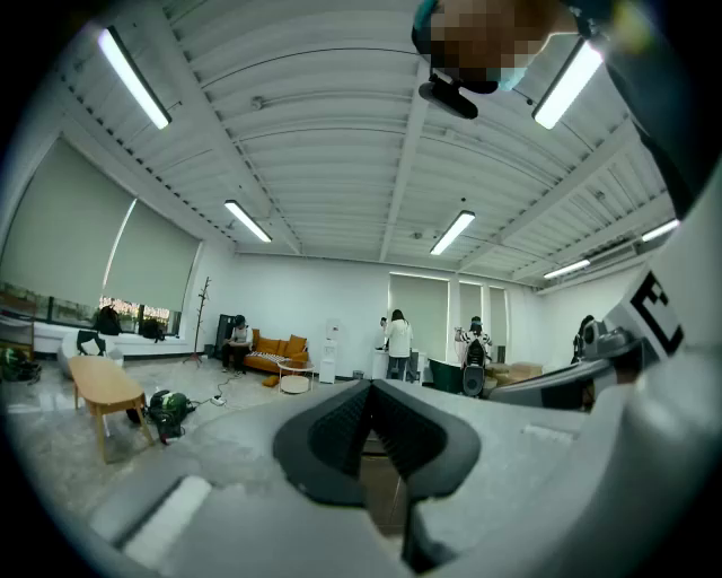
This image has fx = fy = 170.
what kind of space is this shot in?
It's a large indoor room with white walls, a ribbed white ceiling and strip lights.
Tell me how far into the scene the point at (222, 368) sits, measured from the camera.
Approximately 2.36 metres
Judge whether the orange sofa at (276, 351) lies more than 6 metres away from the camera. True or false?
False
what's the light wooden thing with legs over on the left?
It looks like a small wooden table or bench.
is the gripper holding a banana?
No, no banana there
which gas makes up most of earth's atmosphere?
Nitrogen
